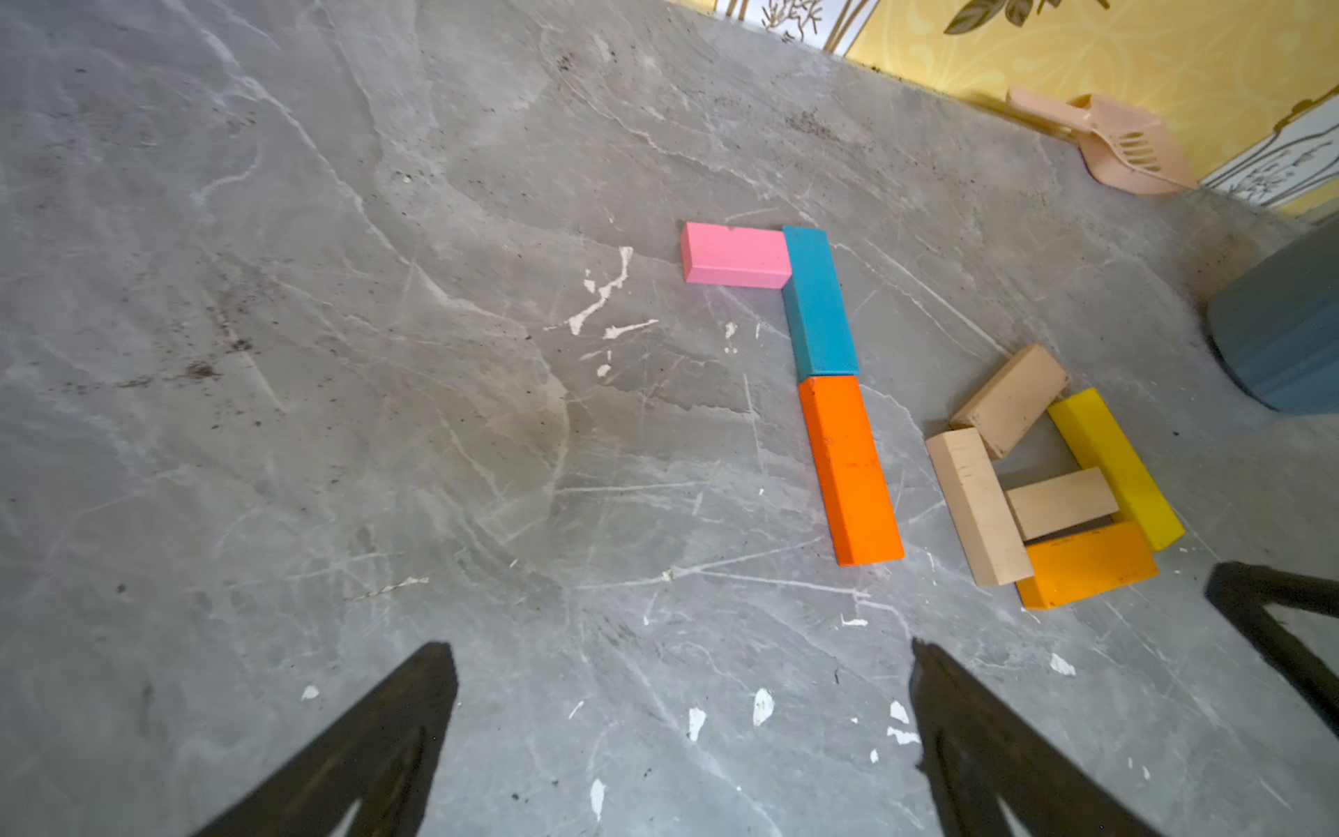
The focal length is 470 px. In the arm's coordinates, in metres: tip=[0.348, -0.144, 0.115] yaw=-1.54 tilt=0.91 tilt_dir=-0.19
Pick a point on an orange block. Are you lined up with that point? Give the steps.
Orange block: pixel (858, 503)
Spot straight below the gripper: (604, 648)
Error right in the image ≈ 0.117 m
Error up in the image ≈ 0.058 m
Image right, in the arm's axes = (cos(yaw), sin(yaw)) = (cos(-1.54), sin(-1.54)) = (0.031, -1.000)
Image up, in the arm's axes = (-sin(yaw), cos(yaw)) = (1.000, 0.031)
Move = error right * image right + error up * image up = 0.117 * (0.031, -1.000) + 0.058 * (1.000, 0.031) = (0.062, -0.115) m
Goal = tip + move = (0.348, -0.144) + (0.062, -0.115) = (0.410, -0.259) m
Length of the move = sqrt(0.062^2 + (-0.115)^2) = 0.131 m
Lined up (within 0.02 m)? 0.131 >= 0.02, so no
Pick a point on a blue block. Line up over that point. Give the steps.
Blue block: pixel (816, 312)
Spot straight below the gripper: (604, 648)
Error right in the image ≈ 0.107 m
Error up in the image ≈ 0.157 m
Image right, in the arm's axes = (cos(yaw), sin(yaw)) = (cos(-1.54), sin(-1.54)) = (0.031, -1.000)
Image up, in the arm's axes = (-sin(yaw), cos(yaw)) = (1.000, 0.031)
Move = error right * image right + error up * image up = 0.107 * (0.031, -1.000) + 0.157 * (1.000, 0.031) = (0.160, -0.102) m
Goal = tip + move = (0.348, -0.144) + (0.160, -0.102) = (0.508, -0.246) m
Length of the move = sqrt(0.160^2 + (-0.102)^2) = 0.190 m
Lined up to begin with (within 0.02 m)? 0.190 >= 0.02, so no
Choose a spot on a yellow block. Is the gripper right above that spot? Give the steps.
Yellow block: pixel (1085, 423)
Spot straight below the gripper: (604, 648)
Error right in the image ≈ 0.284 m
Error up in the image ≈ 0.112 m
Image right, in the arm's axes = (cos(yaw), sin(yaw)) = (cos(-1.54), sin(-1.54)) = (0.031, -1.000)
Image up, in the arm's axes = (-sin(yaw), cos(yaw)) = (1.000, 0.031)
Move = error right * image right + error up * image up = 0.284 * (0.031, -1.000) + 0.112 * (1.000, 0.031) = (0.121, -0.281) m
Goal = tip + move = (0.348, -0.144) + (0.121, -0.281) = (0.469, -0.425) m
Length of the move = sqrt(0.121^2 + (-0.281)^2) = 0.306 m
Lined up (within 0.02 m)? 0.306 >= 0.02, so no
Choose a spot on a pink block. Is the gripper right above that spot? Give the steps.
Pink block: pixel (741, 257)
Spot straight below the gripper: (604, 648)
Error right in the image ≈ 0.064 m
Error up in the image ≈ 0.183 m
Image right, in the arm's axes = (cos(yaw), sin(yaw)) = (cos(-1.54), sin(-1.54)) = (0.031, -1.000)
Image up, in the arm's axes = (-sin(yaw), cos(yaw)) = (1.000, 0.031)
Move = error right * image right + error up * image up = 0.064 * (0.031, -1.000) + 0.183 * (1.000, 0.031) = (0.185, -0.058) m
Goal = tip + move = (0.348, -0.144) + (0.185, -0.058) = (0.533, -0.202) m
Length of the move = sqrt(0.185^2 + (-0.058)^2) = 0.194 m
Lined up (within 0.02 m)? 0.194 >= 0.02, so no
